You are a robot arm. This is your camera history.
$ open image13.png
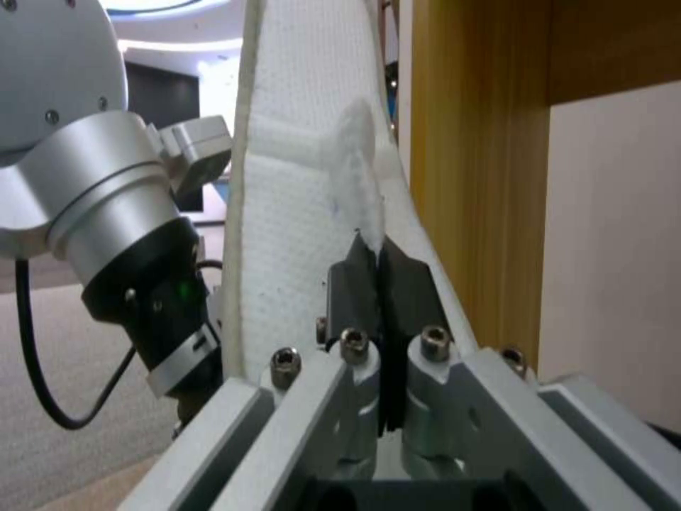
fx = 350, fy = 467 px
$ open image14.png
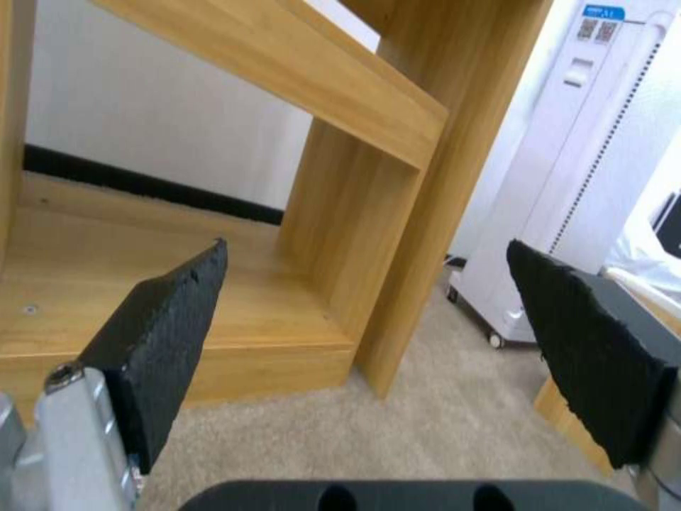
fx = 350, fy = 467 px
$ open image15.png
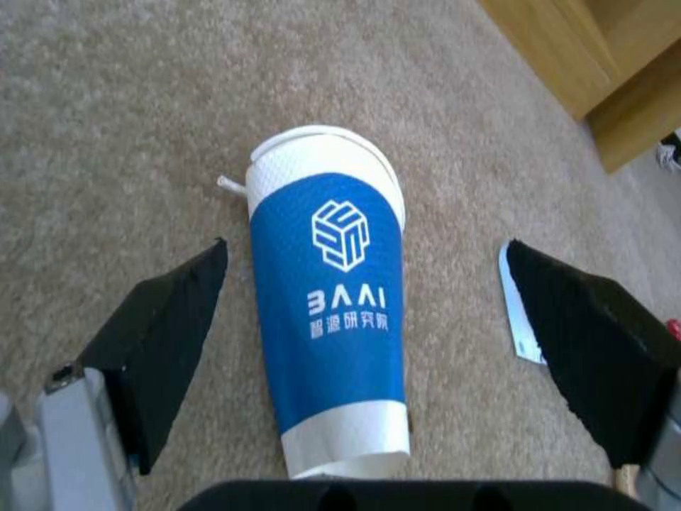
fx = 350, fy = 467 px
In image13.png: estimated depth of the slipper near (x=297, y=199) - 0.17 m
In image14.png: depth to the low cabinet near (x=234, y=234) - 0.84 m
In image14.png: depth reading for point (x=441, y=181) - 0.69 m
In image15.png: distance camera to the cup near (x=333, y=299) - 0.16 m
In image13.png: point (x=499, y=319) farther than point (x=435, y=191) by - 0.13 m
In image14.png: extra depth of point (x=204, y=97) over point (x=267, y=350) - 0.37 m
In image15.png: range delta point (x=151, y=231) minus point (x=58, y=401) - 0.11 m
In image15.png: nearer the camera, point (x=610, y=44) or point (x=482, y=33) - point (x=482, y=33)
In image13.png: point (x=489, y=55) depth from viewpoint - 0.47 m
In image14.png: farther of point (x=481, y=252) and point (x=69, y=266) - point (x=481, y=252)
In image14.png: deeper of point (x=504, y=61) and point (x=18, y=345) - point (x=504, y=61)
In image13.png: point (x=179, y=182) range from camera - 0.23 m
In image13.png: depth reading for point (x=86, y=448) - 0.88 m
